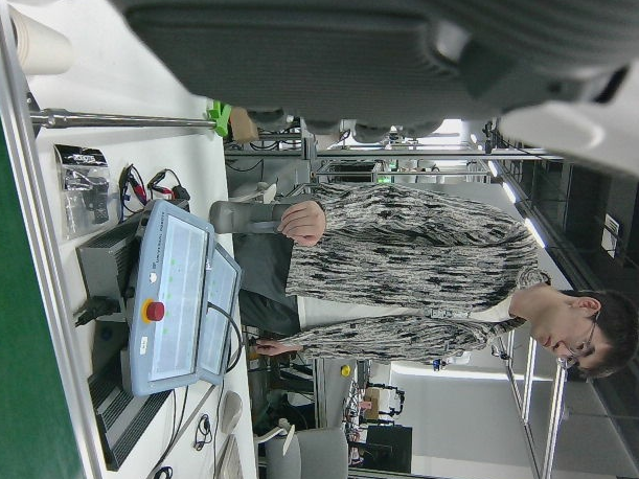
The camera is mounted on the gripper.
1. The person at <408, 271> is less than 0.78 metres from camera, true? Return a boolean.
False
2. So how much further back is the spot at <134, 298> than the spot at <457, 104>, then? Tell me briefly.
Approximately 0.63 metres.
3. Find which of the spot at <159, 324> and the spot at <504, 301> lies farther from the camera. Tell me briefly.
My answer is the spot at <504, 301>.
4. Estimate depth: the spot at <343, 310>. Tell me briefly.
It's 1.29 metres away.
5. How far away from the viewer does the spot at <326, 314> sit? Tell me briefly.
It's 1.30 metres away.
